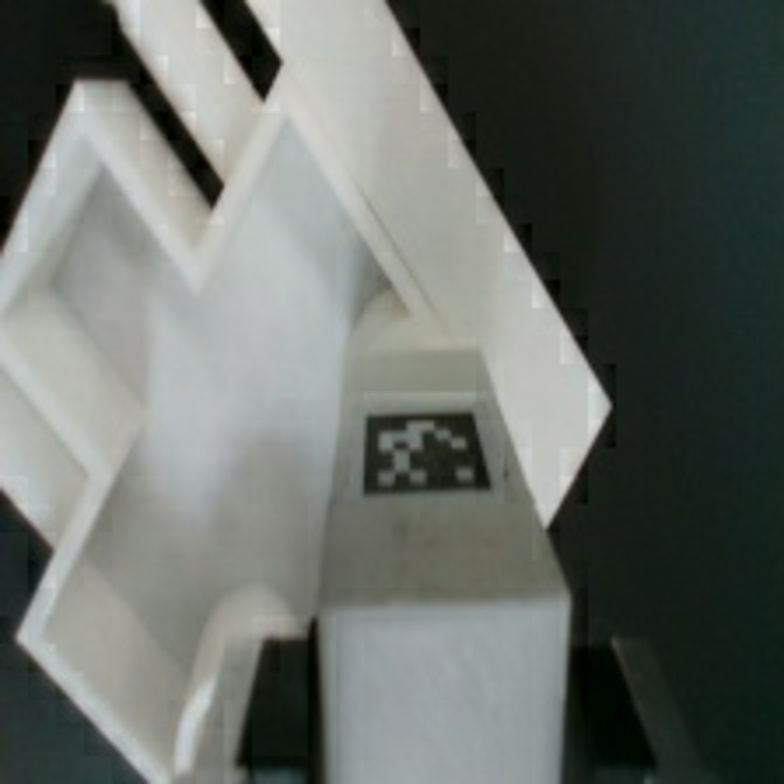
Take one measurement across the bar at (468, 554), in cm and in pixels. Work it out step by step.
Real size ≈ 2.9 cm
Opposite edges: (327, 554), (551, 554)
Size in pixels = 551 − 327 = 224 px
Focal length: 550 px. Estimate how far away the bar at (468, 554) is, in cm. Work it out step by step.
Depth = focal length × real size ÷ size in pixels = 550 × 2.9 ÷ 224 = 7.1 cm
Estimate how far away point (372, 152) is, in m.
0.126
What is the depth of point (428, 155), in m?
0.127
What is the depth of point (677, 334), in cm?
17.2
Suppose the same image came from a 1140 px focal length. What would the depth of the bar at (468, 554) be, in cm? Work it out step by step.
Depth = focal length × real size ÷ size in pixels = 1140 × 2.9 ÷ 224 = 14.8 cm
